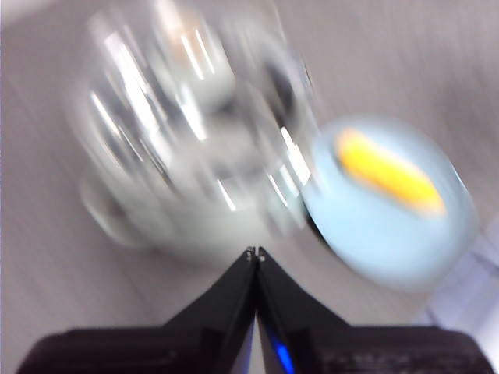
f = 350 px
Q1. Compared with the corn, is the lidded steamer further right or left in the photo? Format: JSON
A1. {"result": "left"}

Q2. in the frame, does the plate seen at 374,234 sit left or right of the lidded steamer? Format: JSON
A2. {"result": "right"}

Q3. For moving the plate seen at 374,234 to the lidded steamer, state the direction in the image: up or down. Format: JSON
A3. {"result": "up"}

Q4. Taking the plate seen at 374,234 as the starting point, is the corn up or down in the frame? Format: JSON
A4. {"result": "up"}

